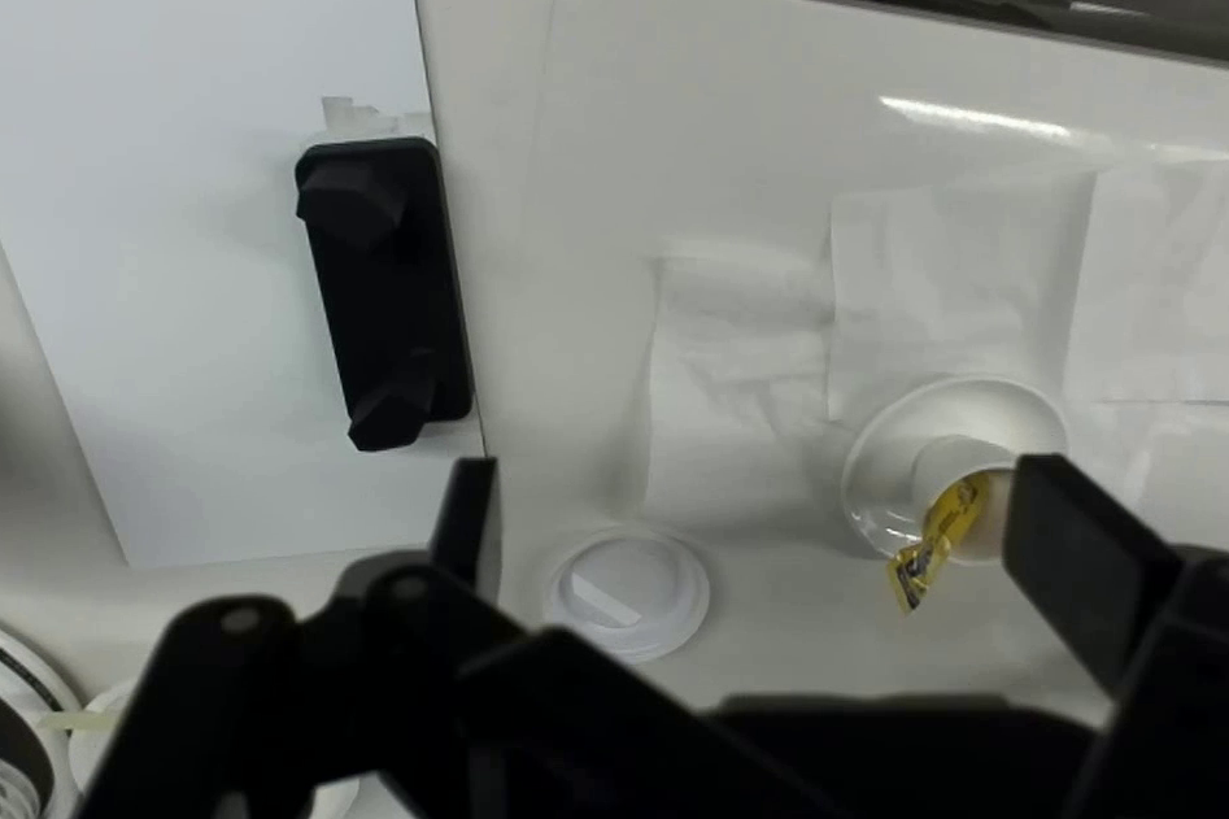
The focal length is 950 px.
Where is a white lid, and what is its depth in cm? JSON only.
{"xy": [628, 595], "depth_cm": 54.5}
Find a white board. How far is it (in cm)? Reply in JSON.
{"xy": [138, 75], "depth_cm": 40.6}
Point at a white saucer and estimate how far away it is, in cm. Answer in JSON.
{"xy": [992, 410], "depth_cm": 48.6}
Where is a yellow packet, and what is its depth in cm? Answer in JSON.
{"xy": [916, 562], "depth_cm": 44.1}
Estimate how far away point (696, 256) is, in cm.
45.4
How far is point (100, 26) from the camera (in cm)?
39.6
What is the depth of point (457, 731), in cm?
10.1
